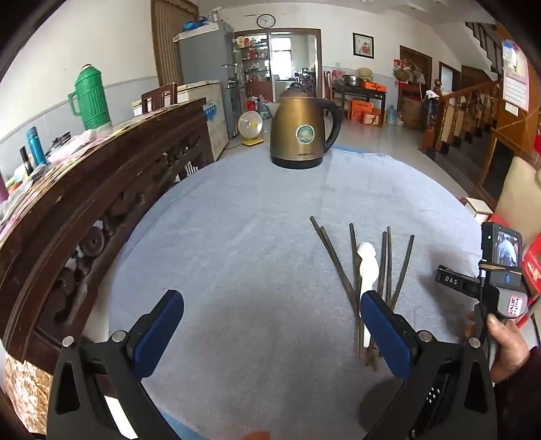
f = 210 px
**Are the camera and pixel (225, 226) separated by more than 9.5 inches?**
yes

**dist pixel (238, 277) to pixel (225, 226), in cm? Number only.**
12.9

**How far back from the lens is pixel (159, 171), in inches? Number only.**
19.8

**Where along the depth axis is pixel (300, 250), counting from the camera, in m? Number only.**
0.354

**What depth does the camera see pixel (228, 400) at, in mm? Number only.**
184

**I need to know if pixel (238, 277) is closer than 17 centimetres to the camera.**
no

